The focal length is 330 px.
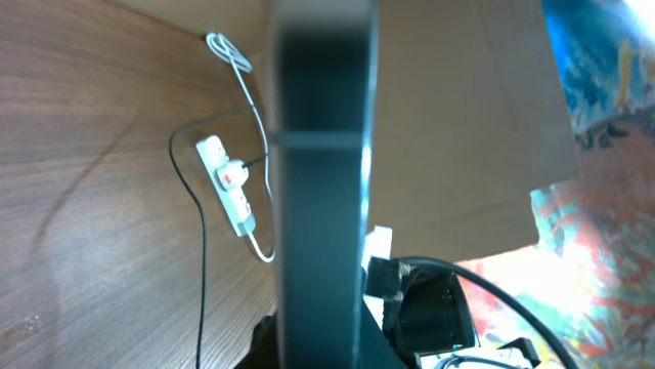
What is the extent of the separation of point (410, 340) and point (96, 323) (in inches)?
13.10

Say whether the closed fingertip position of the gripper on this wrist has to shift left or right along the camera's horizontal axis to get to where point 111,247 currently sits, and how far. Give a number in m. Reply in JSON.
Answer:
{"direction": "left", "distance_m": 0.260}

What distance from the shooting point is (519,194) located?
92.5cm

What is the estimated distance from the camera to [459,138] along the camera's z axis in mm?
926

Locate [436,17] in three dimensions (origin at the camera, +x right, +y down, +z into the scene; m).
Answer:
(0.291, -0.448, 0.882)

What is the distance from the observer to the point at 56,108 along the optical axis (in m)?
0.381

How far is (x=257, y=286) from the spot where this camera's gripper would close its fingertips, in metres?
0.629

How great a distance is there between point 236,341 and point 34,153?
16.01 inches

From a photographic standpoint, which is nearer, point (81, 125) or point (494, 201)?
point (81, 125)

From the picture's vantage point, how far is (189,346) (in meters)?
0.468

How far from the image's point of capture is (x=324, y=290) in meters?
0.055

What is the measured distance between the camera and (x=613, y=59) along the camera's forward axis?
210.5 cm

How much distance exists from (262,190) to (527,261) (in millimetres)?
2352

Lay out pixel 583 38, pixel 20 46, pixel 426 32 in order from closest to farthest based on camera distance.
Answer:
pixel 20 46
pixel 426 32
pixel 583 38

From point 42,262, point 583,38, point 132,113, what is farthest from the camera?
point 583,38

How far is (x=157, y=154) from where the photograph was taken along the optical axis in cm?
51.5

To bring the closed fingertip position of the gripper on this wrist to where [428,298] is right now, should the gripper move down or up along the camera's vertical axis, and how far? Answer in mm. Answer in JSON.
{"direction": "down", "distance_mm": 52}

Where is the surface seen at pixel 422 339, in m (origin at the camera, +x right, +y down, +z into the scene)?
(0.069, 0.113, 0.242)

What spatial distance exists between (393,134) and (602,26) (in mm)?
2108

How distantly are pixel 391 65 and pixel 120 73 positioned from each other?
0.672 meters

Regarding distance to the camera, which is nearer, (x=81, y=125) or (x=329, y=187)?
(x=329, y=187)

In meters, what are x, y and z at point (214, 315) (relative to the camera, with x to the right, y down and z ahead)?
(-0.184, 0.210, 0.535)

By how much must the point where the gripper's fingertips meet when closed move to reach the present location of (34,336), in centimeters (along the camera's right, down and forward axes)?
(-26.7, 10.4, 20.5)

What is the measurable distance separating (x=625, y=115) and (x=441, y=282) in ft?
8.874

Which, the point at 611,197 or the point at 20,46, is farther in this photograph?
the point at 611,197

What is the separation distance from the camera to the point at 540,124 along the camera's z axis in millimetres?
886

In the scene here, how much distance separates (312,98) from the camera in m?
0.048
